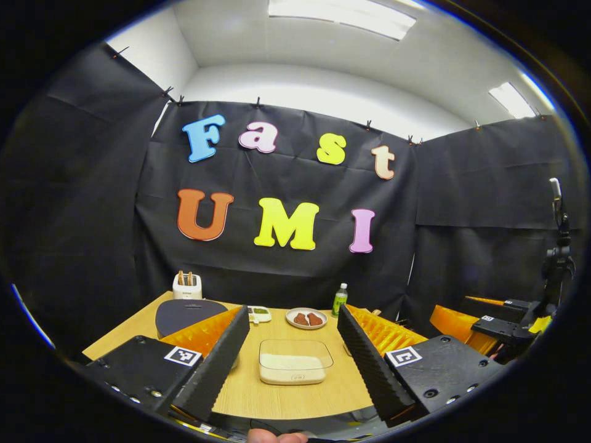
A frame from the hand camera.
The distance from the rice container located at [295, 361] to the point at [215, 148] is 1.183 meters.
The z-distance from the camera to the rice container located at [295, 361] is 0.452 meters.
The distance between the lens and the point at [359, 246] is 1.085 meters.
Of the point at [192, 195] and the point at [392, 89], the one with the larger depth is the point at [392, 89].
